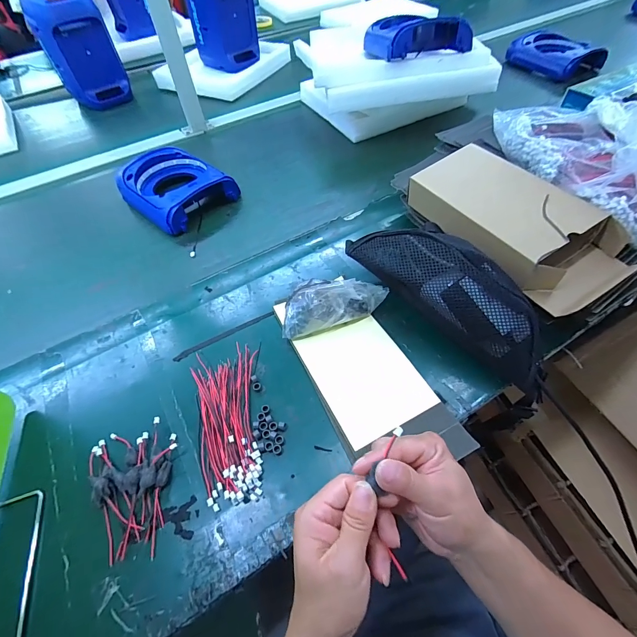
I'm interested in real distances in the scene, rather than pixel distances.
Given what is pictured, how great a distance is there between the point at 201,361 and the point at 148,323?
0.392ft

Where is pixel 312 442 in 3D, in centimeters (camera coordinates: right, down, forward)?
(-0.7, 14.2, 38.4)

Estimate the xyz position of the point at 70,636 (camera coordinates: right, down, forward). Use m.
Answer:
(-0.220, 0.283, 0.296)

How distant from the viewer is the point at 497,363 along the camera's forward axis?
1.338 feet

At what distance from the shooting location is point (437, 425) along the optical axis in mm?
394

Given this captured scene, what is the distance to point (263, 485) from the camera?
36.0cm

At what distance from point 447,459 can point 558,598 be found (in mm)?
134

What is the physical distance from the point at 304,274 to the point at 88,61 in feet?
2.815

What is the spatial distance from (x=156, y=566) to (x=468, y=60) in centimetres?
91.6

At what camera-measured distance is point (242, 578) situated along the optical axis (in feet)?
1.029

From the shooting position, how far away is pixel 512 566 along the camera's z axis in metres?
0.252

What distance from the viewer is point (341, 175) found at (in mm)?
729

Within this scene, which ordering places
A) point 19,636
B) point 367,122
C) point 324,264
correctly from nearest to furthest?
point 19,636, point 324,264, point 367,122

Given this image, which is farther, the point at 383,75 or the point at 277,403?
the point at 383,75

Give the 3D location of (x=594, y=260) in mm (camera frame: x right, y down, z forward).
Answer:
(361, -76, 436)

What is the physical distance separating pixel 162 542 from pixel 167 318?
29.4cm

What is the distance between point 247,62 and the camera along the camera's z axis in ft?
3.188

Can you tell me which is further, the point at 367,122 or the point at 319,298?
the point at 367,122

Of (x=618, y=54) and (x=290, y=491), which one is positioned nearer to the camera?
(x=290, y=491)

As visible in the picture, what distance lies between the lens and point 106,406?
429 mm

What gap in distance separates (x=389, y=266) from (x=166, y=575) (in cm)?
41.8

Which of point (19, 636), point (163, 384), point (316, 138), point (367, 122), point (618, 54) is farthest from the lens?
point (618, 54)

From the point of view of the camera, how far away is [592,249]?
1.445 feet
